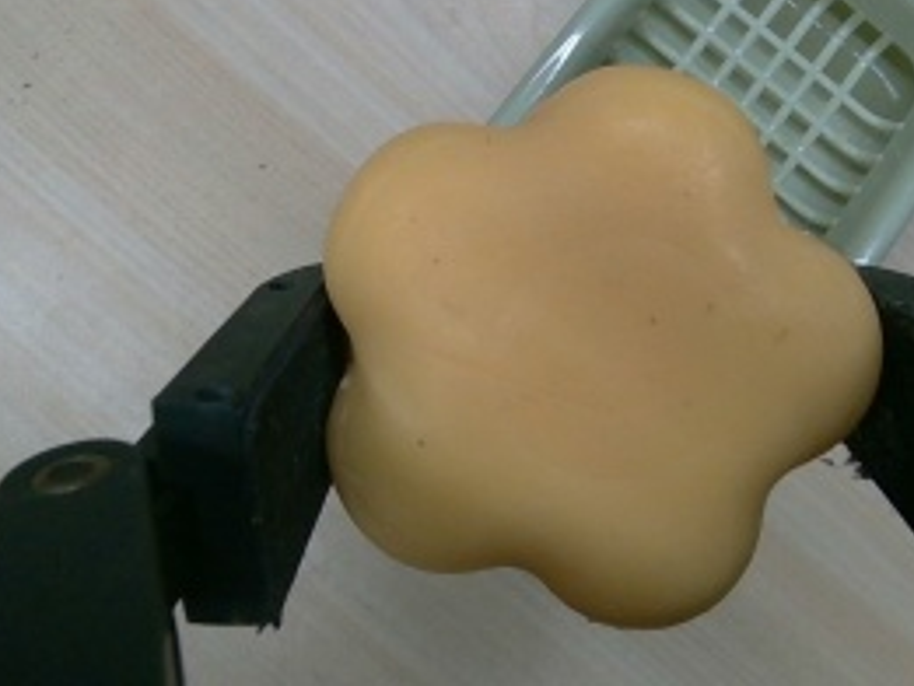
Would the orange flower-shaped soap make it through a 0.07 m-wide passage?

Yes

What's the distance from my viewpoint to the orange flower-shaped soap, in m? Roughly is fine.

0.08 m

